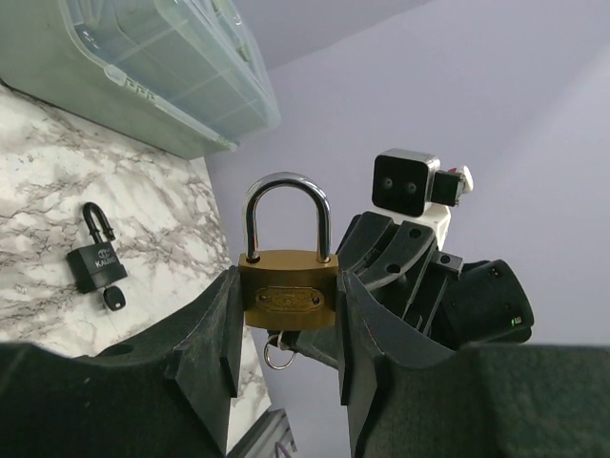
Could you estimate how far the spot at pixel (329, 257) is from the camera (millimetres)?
139
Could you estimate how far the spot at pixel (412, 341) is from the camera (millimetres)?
76
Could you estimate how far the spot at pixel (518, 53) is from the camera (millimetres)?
758
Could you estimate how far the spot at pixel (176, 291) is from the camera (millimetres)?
578
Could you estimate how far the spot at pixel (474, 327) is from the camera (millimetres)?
282
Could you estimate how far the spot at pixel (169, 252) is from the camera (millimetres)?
593
